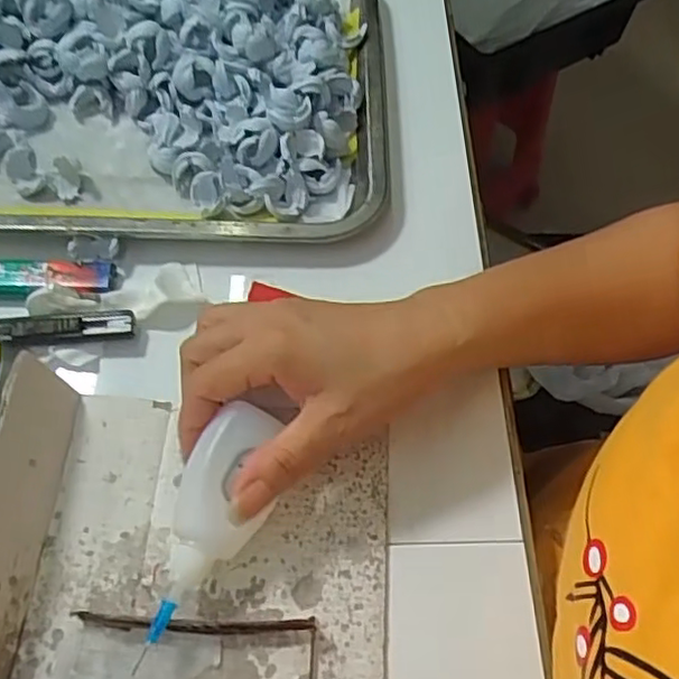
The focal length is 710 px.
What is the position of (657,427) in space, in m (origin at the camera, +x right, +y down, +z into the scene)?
(0.106, 0.029, 0.231)

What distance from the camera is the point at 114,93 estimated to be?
0.456 m

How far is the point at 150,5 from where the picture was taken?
0.463m

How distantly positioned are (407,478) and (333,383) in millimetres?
72

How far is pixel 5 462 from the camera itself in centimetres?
30.0

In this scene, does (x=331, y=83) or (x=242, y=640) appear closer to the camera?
(x=242, y=640)

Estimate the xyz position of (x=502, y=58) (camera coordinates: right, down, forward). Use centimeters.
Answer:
(19.7, -33.7, 85.9)

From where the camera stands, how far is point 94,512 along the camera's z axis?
328mm

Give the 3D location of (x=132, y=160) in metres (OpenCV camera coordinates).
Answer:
(-0.125, -0.108, 0.439)

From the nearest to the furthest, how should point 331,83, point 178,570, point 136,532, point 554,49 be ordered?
point 178,570 → point 136,532 → point 331,83 → point 554,49

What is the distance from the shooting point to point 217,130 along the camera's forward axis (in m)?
0.430

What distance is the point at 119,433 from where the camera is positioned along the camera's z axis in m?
0.349

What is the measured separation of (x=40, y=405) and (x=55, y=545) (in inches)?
2.53

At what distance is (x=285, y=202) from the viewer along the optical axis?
0.425 m

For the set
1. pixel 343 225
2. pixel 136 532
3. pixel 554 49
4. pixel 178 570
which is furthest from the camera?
pixel 554 49

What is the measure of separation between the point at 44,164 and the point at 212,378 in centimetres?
21.3

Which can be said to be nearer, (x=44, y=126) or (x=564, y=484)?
(x=564, y=484)

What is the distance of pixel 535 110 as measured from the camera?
1.387 metres

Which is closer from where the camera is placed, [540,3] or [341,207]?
[341,207]

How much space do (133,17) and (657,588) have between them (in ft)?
1.424

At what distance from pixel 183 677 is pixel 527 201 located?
147.7 cm

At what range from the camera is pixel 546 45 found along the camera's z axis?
875 millimetres

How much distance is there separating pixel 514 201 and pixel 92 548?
55.84 inches
